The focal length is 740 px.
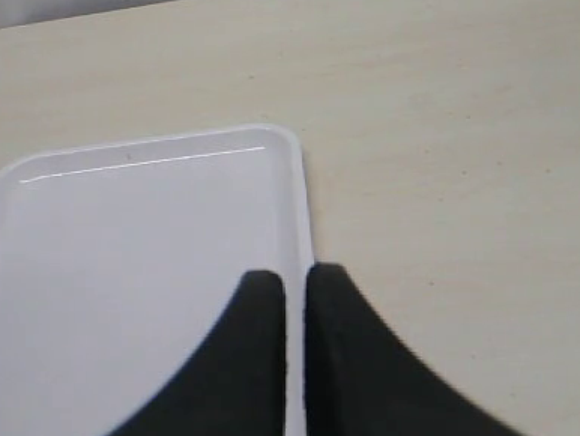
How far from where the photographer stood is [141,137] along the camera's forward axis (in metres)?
0.483

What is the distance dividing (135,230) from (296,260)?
0.100 meters

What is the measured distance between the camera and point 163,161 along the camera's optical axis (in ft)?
1.512

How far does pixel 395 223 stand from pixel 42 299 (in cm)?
18.5

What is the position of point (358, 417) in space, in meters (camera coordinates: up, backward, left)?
(-0.019, -0.074, -0.007)

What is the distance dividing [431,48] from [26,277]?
12.23 inches

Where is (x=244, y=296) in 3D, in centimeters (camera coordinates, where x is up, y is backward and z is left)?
(-1.1, -10.4, 0.6)

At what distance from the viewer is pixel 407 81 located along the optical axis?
49.1cm

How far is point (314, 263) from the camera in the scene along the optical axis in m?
0.369

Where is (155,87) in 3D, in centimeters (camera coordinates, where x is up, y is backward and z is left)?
(9.5, -53.1, 9.8)

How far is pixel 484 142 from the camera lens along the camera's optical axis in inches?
16.95

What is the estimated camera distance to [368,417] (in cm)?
7.4

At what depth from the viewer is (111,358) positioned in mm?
347

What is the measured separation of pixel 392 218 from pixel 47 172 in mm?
222

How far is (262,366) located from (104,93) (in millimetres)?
481

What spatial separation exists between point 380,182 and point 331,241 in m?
0.054

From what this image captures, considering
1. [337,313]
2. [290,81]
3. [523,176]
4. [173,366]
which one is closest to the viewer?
[337,313]

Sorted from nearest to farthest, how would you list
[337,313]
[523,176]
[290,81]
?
[337,313]
[523,176]
[290,81]

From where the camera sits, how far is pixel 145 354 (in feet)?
1.139

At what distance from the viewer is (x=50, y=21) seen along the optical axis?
2.130ft

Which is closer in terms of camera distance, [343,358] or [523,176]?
[343,358]

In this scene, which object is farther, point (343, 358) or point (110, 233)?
point (110, 233)

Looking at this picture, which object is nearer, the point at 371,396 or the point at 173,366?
the point at 371,396
